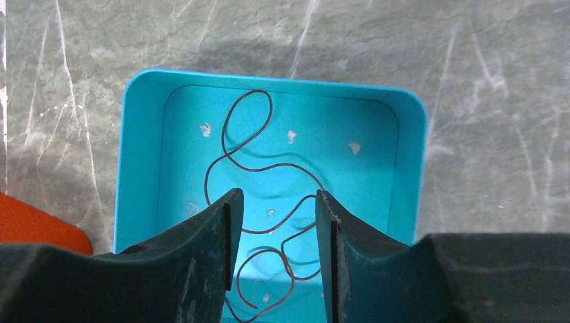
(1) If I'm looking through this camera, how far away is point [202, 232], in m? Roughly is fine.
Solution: 0.09 m.
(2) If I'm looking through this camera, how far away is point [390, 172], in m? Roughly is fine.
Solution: 0.23 m.
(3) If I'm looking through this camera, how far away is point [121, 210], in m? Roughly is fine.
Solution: 0.18 m.
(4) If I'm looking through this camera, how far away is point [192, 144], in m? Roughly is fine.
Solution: 0.23 m.
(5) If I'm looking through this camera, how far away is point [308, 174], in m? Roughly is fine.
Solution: 0.23 m.
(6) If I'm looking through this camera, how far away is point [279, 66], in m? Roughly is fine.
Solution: 0.23 m.
